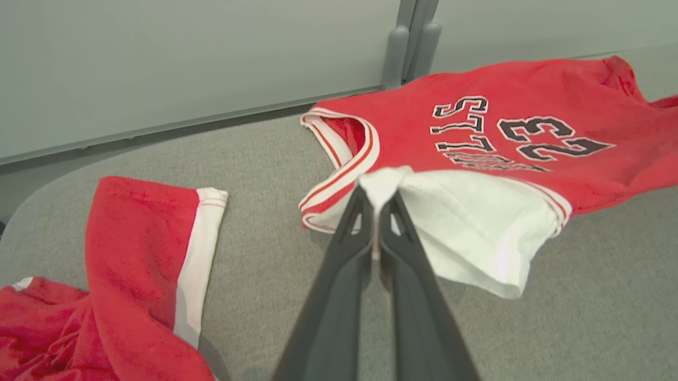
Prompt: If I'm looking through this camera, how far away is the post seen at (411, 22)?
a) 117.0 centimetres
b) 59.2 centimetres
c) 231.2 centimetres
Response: b)

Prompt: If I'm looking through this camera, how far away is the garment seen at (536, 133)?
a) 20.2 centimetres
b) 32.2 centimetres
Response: b)

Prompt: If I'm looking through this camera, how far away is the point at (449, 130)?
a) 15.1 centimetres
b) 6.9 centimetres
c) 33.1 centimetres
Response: c)

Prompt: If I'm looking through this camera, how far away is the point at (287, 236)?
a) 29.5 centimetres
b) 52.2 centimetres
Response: a)

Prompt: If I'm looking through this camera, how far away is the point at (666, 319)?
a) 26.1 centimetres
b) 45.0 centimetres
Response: a)

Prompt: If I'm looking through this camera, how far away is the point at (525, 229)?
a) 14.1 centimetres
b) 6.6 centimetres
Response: a)

